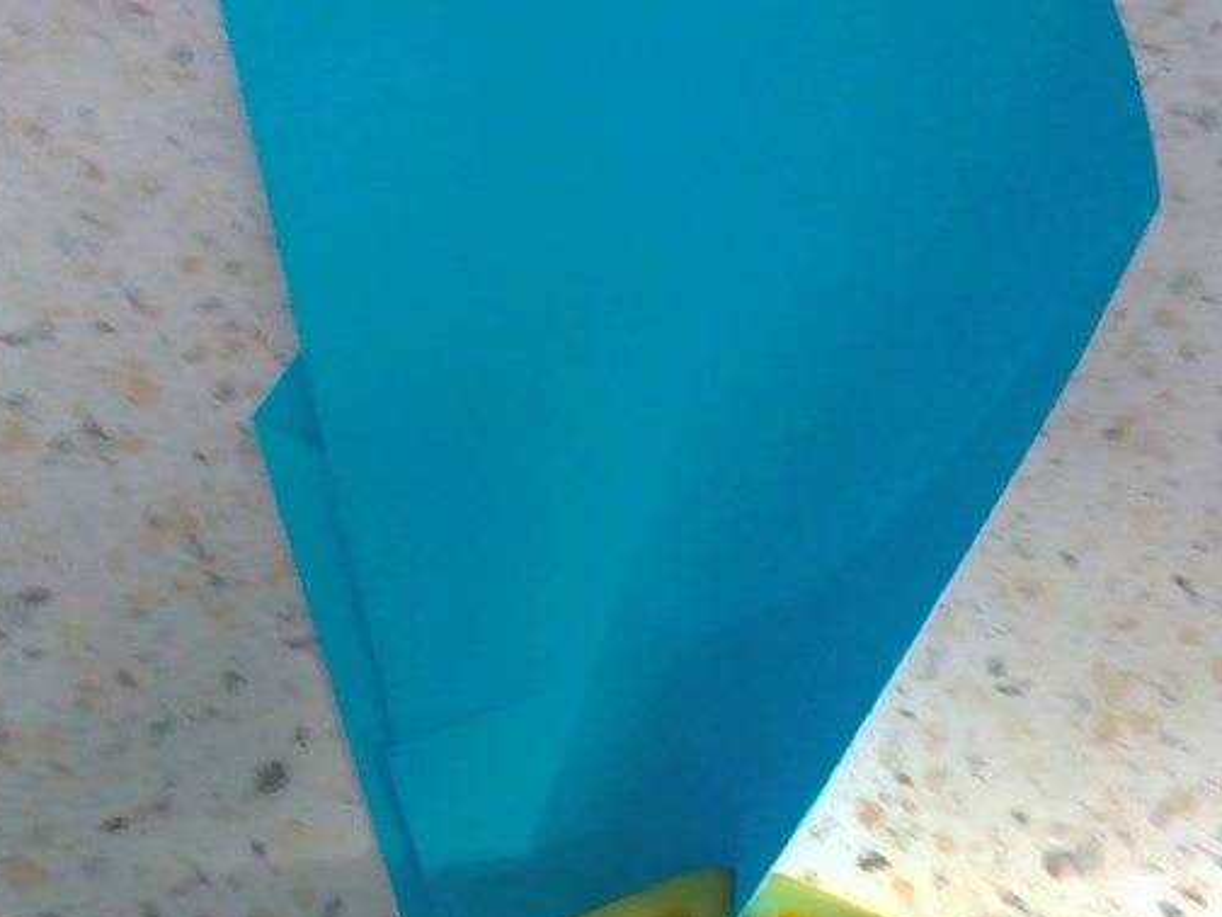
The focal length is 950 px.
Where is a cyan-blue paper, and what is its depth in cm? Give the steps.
Pixel: (701, 304)
Opposite edges: (277, 493), (1036, 432)
Size in the image = √((1036 − 277)² + (493 − 432)²) = 761 px
True size ≈ 9.2 cm
Depth = focal length × true size / size in the image = 950 × 9.2 / 761 = 11.5 cm
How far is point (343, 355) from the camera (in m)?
0.114
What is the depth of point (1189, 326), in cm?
12.0
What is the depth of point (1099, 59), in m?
0.130
